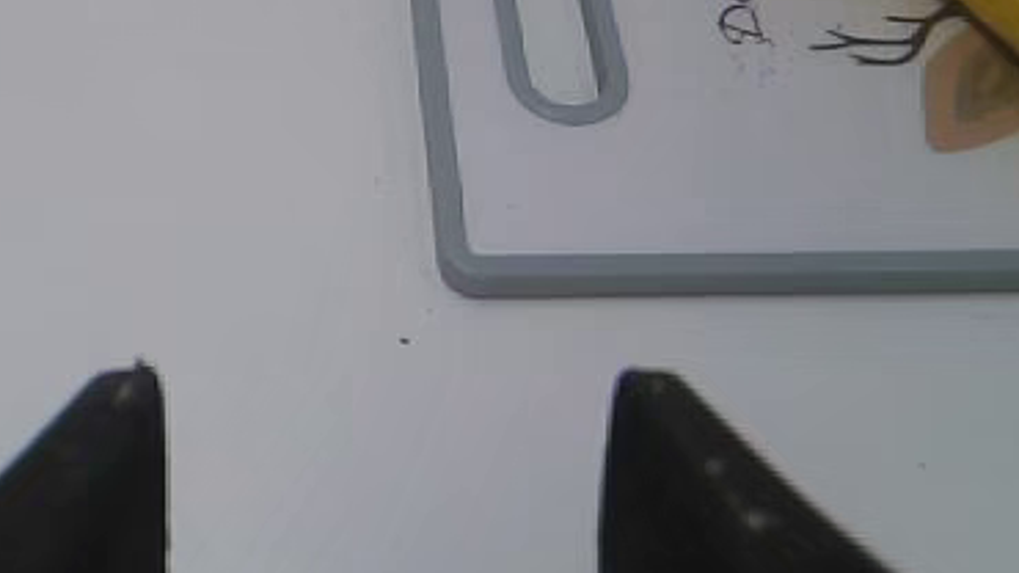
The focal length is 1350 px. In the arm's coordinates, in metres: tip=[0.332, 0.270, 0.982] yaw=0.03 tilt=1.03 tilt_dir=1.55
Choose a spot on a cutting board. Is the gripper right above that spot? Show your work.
Cutting board: at (778, 119)
Where the gripper would land: below the picture
Offset right in the picture ≈ 0.150 m
Offset up in the picture ≈ 0.220 m
Picture right, in the arm's axes = (cos(yaw), sin(yaw)) = (cos(0.03), sin(0.03)) = (1.000, 0.030)
Picture up, in the arm's axes = (-sin(yaw), cos(yaw)) = (-0.030, 1.000)
Move = offset right × picture right + offset up × picture up = 0.150 × (1.000, 0.030) + 0.220 × (-0.030, 1.000) = (0.143, 0.225) m
Target = tip + move = (0.332, 0.270) + (0.143, 0.225) = (0.475, 0.495) m
Distance to move = √(0.143² + 0.225²) = 0.267 m
Lined up (within 0.02 m)? 0.267 ≥ 0.02, so no
